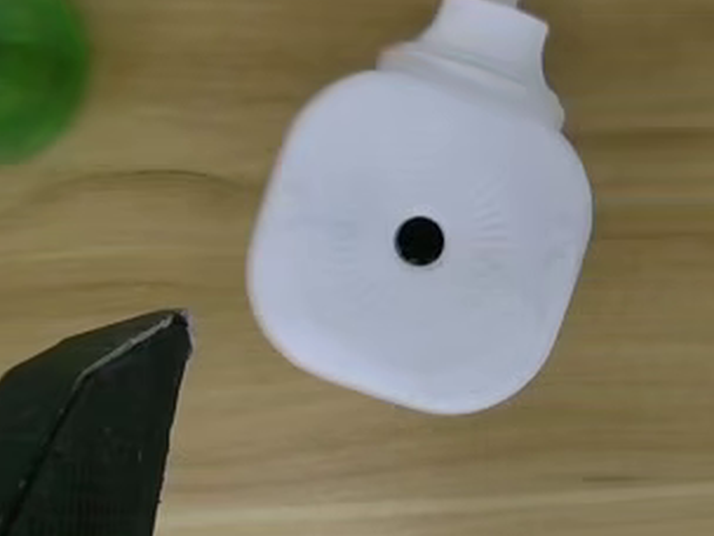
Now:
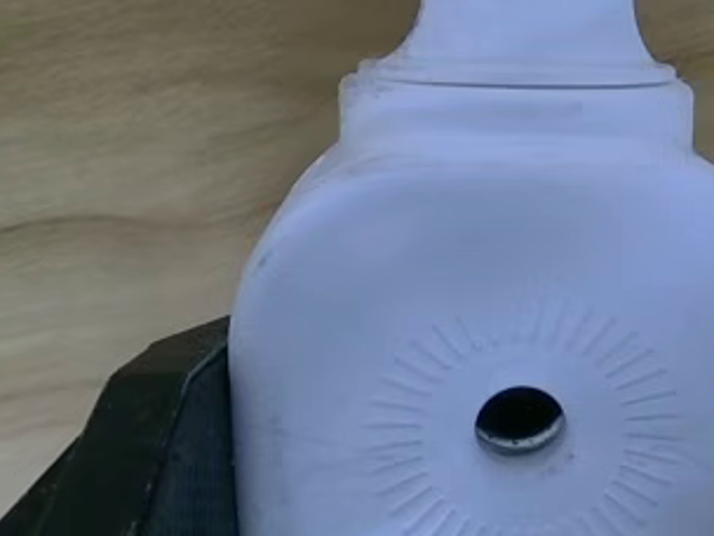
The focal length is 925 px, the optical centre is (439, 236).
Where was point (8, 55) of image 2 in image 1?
[171, 67]
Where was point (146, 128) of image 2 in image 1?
[243, 124]
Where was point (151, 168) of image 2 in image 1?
[240, 149]
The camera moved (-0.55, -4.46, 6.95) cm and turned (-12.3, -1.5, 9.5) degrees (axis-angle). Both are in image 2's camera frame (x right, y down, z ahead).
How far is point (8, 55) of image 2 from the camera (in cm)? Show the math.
Same point in image 1: (171, 67)
Lens distortion: small
With the camera's turn undone = (171, 67) rotated by (12.3, 1.5, -9.5) degrees = (139, -98)
Disparity in y = -98 - 55 = -153 px
Pixels from centre = -98 - 236 = -334 px
Depth = (focal length · move down - pixels from centre · move ahead) / disparity = (925 · (-4.46) - (-334) · 6.95) / (-153) = (-4125.5 - (-2321.3)) / (-153) = -1804.2 / (-153) = 11.8 cm
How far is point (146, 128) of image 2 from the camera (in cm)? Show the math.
Same point in image 1: (243, 124)
Lens distortion: small
With the camera's turn undone = (243, 124) rotated by (12.3, 1.5, -9.5) degrees = (226, -50)
Disparity in y = -50 - 128 = -178 px
Pixels from centre = -50 - 236 = -286 px
Depth = (focal length · move down - pixels from centre · move ahead) / disparity = (925 · (-4.46) - (-286) · 6.95) / (-178) = (-4125.5 - (-1987.7)) / (-178) = -2137.8 / (-178) = 12.0 cm
